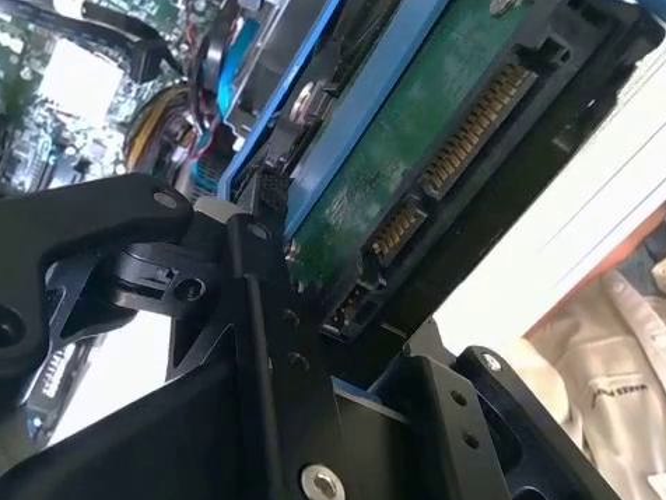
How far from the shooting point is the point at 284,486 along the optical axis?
0.201 ft

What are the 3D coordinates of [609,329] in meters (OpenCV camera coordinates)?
(0.330, 0.095, 0.690)

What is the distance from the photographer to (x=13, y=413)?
63mm

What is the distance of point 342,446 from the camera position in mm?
72

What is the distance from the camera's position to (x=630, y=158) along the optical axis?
1.506 feet

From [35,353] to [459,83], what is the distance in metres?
0.079

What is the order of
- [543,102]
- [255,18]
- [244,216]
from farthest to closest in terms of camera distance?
[255,18] > [244,216] > [543,102]

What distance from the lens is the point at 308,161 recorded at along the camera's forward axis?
139mm

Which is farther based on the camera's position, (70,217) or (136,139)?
(136,139)

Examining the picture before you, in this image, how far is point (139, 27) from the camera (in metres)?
0.240

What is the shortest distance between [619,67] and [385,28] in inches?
2.39

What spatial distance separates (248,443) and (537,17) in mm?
75

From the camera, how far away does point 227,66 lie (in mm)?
278

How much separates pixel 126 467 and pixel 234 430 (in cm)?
1.6

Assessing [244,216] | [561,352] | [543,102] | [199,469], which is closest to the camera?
[199,469]

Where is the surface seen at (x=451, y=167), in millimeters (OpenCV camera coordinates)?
(20, -14, 97)

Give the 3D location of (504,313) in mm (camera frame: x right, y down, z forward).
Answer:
(160, 59, 536)

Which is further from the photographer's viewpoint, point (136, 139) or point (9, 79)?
point (9, 79)

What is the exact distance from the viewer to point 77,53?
34.5 cm

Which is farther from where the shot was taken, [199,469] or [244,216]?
[244,216]

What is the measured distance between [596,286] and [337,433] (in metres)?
0.760

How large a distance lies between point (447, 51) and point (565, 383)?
645 millimetres

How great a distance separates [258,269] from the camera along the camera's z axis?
10.0cm
